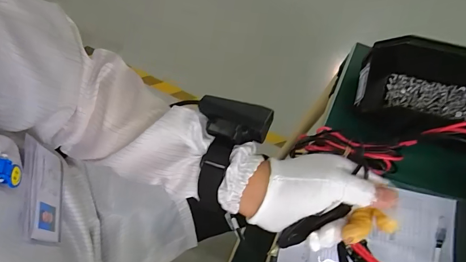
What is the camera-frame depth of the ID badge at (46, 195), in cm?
32.0
